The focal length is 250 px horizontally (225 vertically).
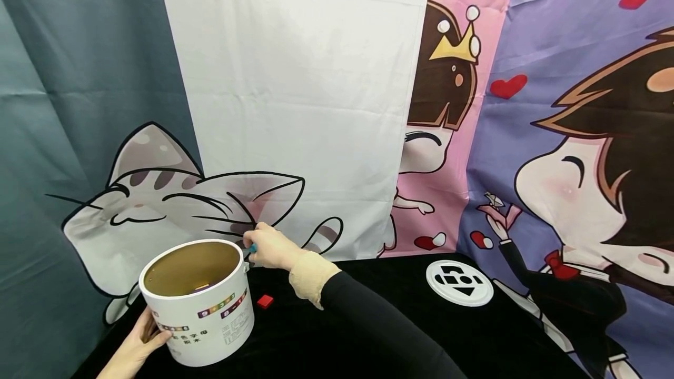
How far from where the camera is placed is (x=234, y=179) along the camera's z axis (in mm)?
625

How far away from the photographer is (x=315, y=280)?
0.38 meters

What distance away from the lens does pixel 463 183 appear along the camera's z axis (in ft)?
2.31

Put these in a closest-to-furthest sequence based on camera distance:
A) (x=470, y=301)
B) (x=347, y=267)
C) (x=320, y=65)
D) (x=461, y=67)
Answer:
(x=320, y=65) → (x=461, y=67) → (x=470, y=301) → (x=347, y=267)

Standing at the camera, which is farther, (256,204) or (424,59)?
(256,204)

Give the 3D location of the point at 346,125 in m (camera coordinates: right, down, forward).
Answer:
(0.019, -0.174, 0.598)

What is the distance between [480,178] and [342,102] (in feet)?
1.46

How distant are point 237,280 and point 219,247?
0.12 m

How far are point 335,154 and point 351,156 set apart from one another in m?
0.04

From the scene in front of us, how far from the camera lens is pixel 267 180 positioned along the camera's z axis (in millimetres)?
637

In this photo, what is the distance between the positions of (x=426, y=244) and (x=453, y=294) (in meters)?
0.19

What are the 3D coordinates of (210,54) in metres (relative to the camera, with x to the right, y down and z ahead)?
(-0.257, -0.301, 0.491)

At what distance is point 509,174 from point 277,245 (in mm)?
586

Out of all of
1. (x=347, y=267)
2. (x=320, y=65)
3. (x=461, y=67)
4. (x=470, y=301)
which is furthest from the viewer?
(x=347, y=267)

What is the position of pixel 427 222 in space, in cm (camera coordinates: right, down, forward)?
(28.8, 11.7, 79.7)

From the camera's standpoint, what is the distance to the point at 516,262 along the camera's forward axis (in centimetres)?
63.1

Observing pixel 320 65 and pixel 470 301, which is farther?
pixel 470 301

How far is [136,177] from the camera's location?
58.7 cm

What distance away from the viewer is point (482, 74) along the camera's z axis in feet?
1.98

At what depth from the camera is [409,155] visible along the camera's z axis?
2.202ft

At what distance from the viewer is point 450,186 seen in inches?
27.59

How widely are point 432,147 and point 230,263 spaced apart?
596 mm

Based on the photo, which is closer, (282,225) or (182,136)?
(182,136)
